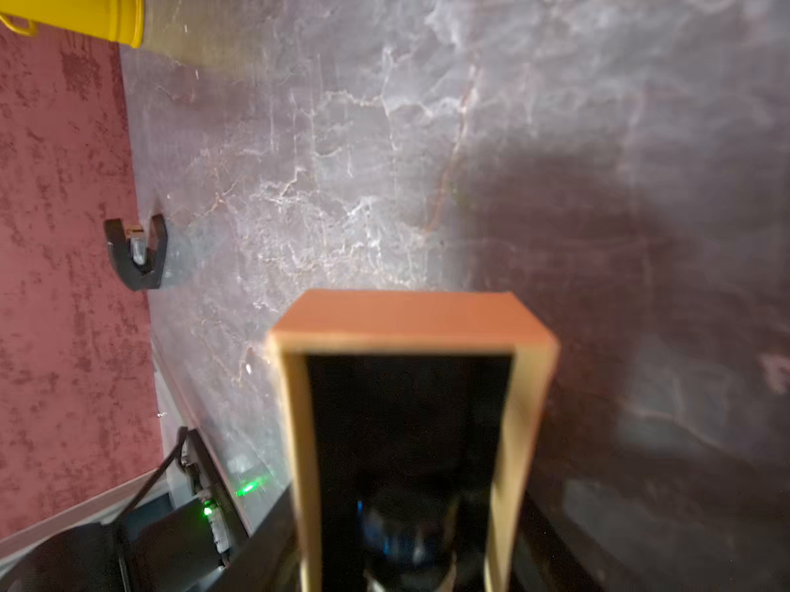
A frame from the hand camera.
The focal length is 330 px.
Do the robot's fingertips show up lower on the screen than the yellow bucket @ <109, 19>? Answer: yes
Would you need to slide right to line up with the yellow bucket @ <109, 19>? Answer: no
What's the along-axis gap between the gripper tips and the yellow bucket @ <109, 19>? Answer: 262mm
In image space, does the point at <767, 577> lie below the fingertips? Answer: yes
